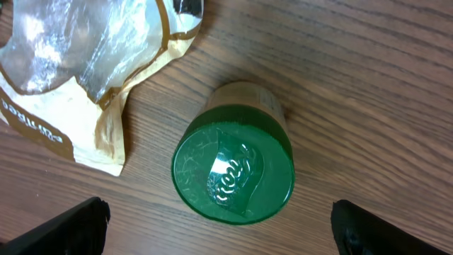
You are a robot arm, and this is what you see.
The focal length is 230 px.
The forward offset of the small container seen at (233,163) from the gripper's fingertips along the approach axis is 1 inch.
